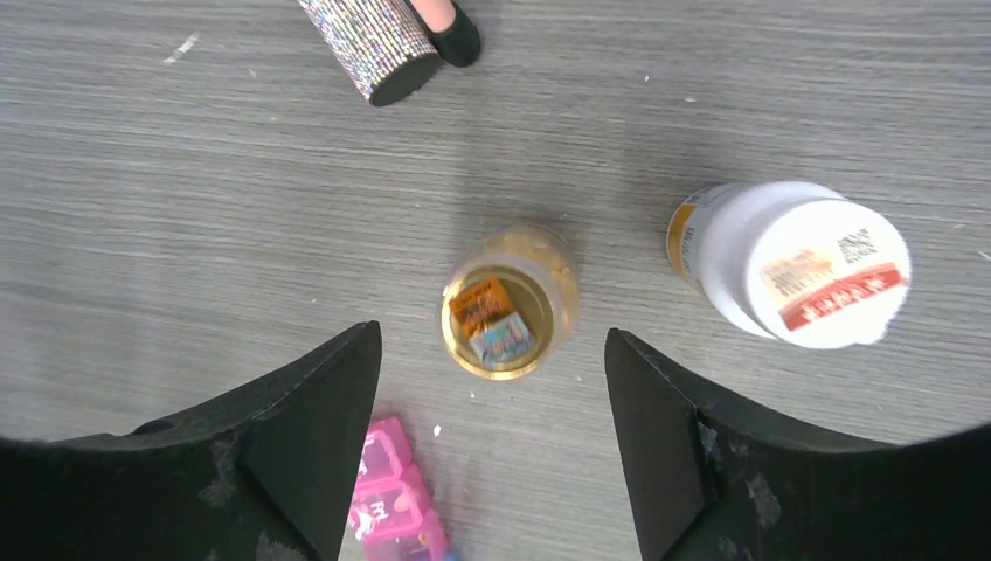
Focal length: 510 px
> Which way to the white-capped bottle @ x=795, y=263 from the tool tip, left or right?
right
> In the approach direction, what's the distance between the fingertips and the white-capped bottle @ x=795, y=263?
about 0.005 m
